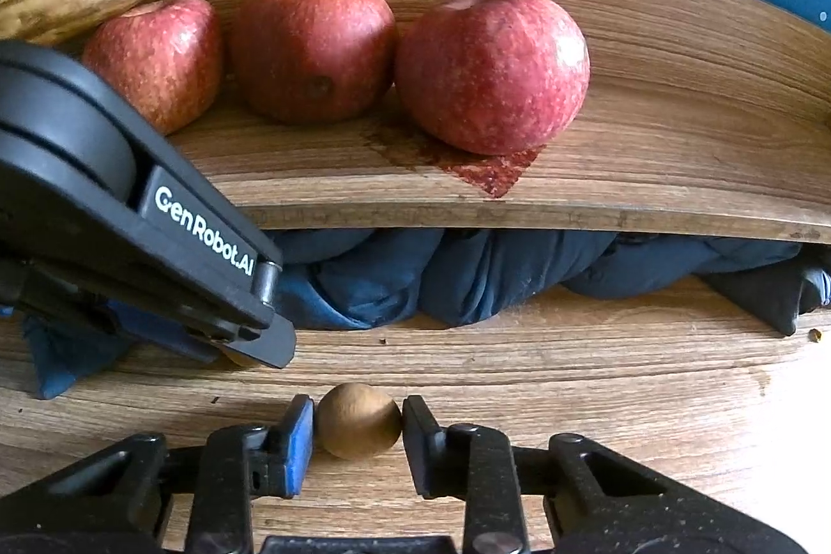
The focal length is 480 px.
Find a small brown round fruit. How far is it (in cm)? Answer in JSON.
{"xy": [358, 422], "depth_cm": 13.4}
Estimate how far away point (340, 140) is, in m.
0.175
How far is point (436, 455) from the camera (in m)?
0.097
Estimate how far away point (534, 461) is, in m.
0.088
